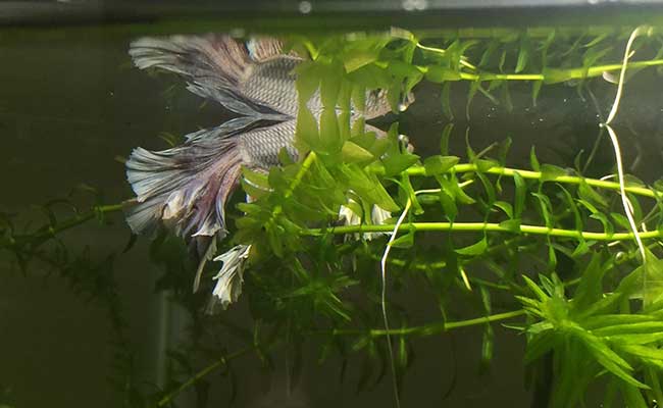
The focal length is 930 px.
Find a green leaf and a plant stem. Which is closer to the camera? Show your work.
Green leaf: pixel (608, 358), depth ≈ 16.5 cm
Plant stem: pixel (540, 175), depth ≈ 18.5 cm
Compare the depths: 16.5 < 18.5
Closer to the camera: green leaf
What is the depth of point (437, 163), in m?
0.180
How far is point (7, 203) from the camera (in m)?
0.202
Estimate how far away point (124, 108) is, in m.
0.188
